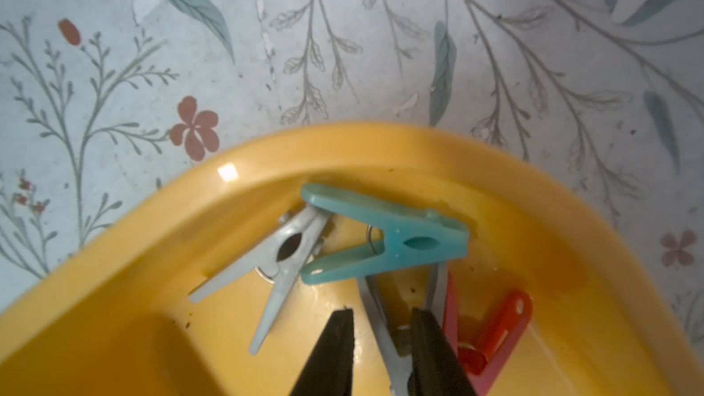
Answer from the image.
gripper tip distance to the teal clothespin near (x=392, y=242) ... 2.6 cm
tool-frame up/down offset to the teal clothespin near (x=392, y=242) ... 2.3 cm up
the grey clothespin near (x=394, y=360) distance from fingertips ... 1.5 cm
